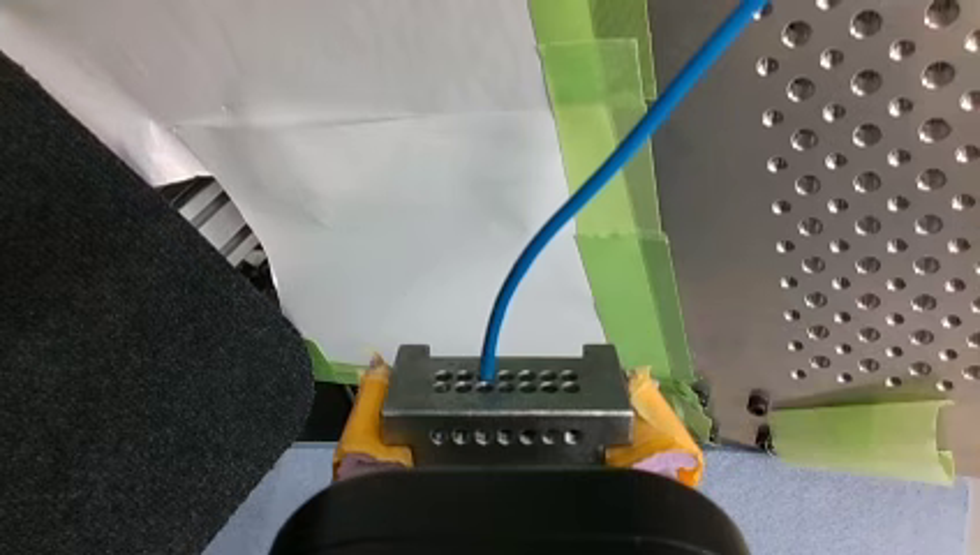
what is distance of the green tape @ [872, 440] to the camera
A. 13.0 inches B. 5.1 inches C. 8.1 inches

A

